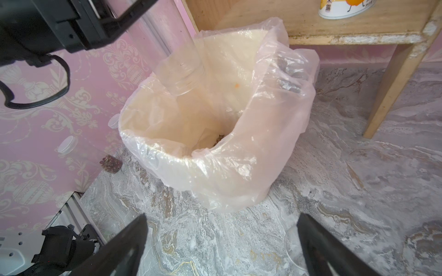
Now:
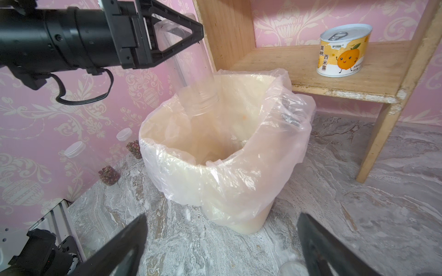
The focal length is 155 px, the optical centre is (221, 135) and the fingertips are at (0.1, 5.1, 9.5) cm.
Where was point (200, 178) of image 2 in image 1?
[188, 172]
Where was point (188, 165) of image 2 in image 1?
[173, 159]
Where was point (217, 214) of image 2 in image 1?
[214, 203]
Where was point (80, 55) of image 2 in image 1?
[7, 43]
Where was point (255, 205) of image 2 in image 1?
[254, 192]
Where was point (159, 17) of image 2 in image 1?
out of view
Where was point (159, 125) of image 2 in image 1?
[141, 110]
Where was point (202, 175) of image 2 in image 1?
[189, 169]
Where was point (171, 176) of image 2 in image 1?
[158, 170]
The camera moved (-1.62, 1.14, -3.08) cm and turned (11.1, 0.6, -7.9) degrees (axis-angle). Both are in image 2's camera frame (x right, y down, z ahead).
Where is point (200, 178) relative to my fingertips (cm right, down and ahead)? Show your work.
Match in image 1: (188, 172)
Lens distortion: small
Without the rotation = (188, 172) rotated by (-11.1, -0.6, 7.9) degrees = (177, 200)
Parallax in x = 177 − 200 = -23 px
Pixels from centre = 177 − 221 = -44 px
Depth = (focal length × move right − pixels from centre × move ahead) ÷ parallax = (155 × (-1.62) − (-44) × (-3.08)) ÷ (-23) = (-251.1 − 135.52) ÷ (-23) = -386.62 ÷ (-23) = 16.8 cm
Right of the camera ≈ -2.3 cm
Down from the camera ≈ 4.4 cm
From the fingertips = (right, down, depth) − fingertips = (-2.3, 4.4, 16.8) − (0.1, 5.1, 9.5) = (-2.4, -0.7, 7.3) cm
Would the fingertips close on that exact spot? no
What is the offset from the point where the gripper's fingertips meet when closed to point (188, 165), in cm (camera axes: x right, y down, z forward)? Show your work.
Match in image 1: (173, 159)
Lens distortion: small
Without the rotation = (173, 159) rotated by (-11.1, -0.6, 7.9) degrees = (164, 184)
Parallax in x = 164 − 188 = -24 px
Pixels from centre = 164 − 221 = -57 px
Depth = (focal length × move right − pixels from centre × move ahead) ÷ parallax = (155 × (-1.62) − (-57) × (-3.08)) ÷ (-24) = (-251.1 − 175.56) ÷ (-24) = -426.66 ÷ (-24) = 17.8 cm
Right of the camera ≈ -3.7 cm
Down from the camera ≈ 3.3 cm
From the fingertips = (right, down, depth) − fingertips = (-3.7, 3.3, 17.8) − (0.1, 5.1, 9.5) = (-3.8, -1.8, 8.3) cm
Would the fingertips close on that exact spot? no
